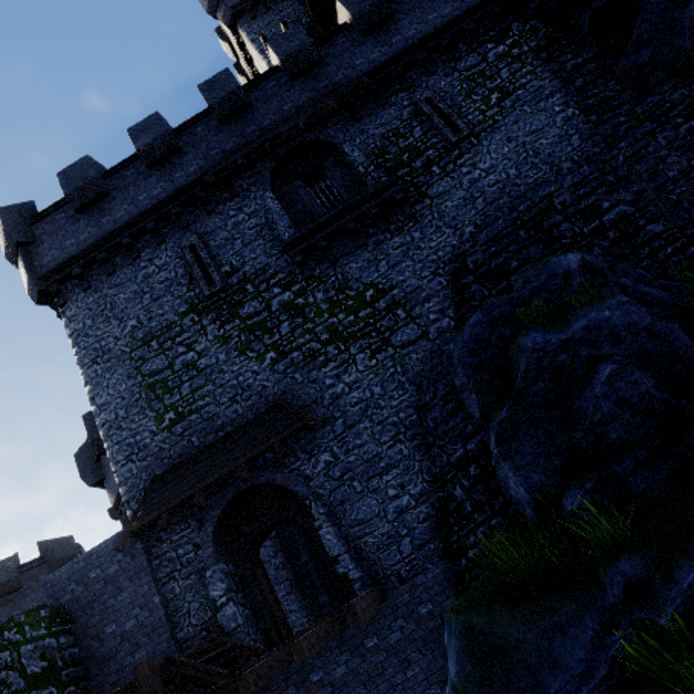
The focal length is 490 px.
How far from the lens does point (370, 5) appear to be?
17388 mm

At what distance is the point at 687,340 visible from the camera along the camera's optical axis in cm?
863

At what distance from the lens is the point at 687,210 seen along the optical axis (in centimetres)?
1252

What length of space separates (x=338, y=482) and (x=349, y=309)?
4985 mm

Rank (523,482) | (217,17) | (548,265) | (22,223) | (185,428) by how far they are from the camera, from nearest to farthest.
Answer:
(523,482) → (548,265) → (185,428) → (22,223) → (217,17)

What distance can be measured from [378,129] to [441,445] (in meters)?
10.8

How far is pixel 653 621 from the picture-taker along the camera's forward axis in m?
6.00

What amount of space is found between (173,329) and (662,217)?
1452cm

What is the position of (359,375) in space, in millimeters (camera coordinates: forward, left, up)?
(13826, -379, -804)

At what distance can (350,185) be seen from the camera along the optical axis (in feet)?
54.3

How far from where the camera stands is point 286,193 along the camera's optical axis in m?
17.1

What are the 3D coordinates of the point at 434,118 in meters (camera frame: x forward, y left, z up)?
(16.02, -2.90, 7.50)

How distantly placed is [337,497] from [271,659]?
392cm

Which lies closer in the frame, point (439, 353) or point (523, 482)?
point (523, 482)

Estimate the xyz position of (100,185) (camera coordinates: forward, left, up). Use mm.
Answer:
(17652, 8709, 5697)

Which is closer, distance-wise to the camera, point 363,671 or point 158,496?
point 363,671

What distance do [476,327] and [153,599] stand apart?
10854 mm

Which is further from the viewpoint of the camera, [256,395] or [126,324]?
[126,324]

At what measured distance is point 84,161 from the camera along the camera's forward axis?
18012mm

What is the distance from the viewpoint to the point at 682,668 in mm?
5020

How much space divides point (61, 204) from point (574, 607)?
19799mm

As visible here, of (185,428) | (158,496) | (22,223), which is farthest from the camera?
(22,223)

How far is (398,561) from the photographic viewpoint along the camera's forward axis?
12.0 m
